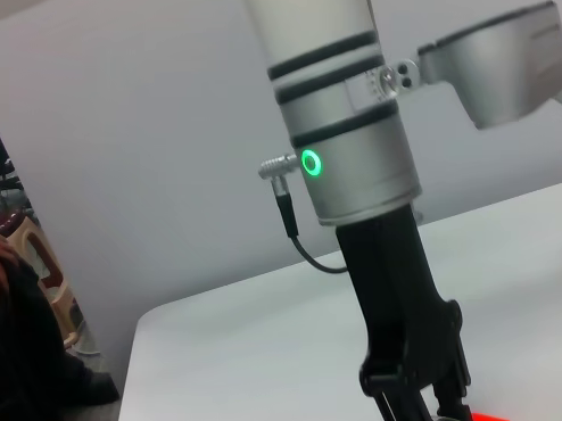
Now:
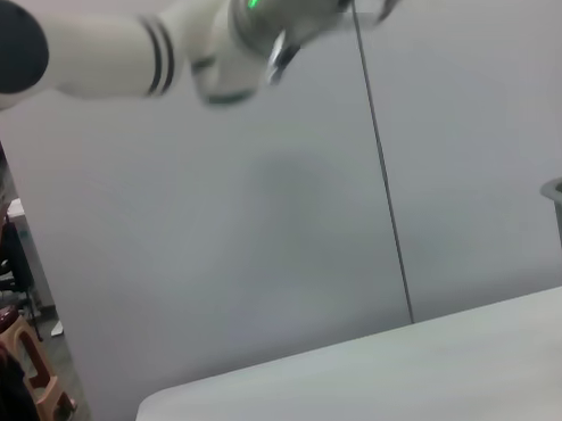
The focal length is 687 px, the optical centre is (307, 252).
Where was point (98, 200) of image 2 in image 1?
[73, 110]
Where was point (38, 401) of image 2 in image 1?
[53, 300]
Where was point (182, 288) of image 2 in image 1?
[171, 200]
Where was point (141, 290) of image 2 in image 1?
[128, 204]
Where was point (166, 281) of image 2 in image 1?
[154, 194]
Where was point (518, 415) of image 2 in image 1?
[522, 328]
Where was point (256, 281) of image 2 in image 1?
[249, 190]
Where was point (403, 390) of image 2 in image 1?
hidden
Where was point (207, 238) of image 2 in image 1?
[193, 146]
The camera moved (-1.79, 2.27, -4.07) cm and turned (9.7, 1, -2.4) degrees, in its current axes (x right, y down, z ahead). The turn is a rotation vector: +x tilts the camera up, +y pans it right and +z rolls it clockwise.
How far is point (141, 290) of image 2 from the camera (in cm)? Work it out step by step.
Match in image 1: (128, 204)
Lens distortion: small
Without the rotation = (128, 204) rotated by (-9.7, -1, 2.4) degrees = (115, 313)
Disparity in x = 115 - 141 = -26 px
Pixels from centre = 115 - 307 = -192 px
Depth = (focal length · move right - pixels from centre · move ahead) / disparity = (687 · (-1.79) - (-192) · (-4.07)) / (-26) = (-1229.73 - 781.44) / (-26) = -2011.17 / (-26) = 77.4 cm
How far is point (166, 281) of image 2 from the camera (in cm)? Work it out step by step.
Match in image 1: (154, 194)
Lens distortion: small
Without the rotation = (154, 194) rotated by (-9.7, -1, 2.4) degrees = (142, 304)
Disparity in x = 142 - 166 = -24 px
Pixels from centre = 142 - 307 = -165 px
Depth = (focal length · move right - pixels from centre · move ahead) / disparity = (687 · (-1.79) - (-165) · (-4.07)) / (-24) = (-1229.73 - 671.55) / (-24) = -1901.28 / (-24) = 79.2 cm
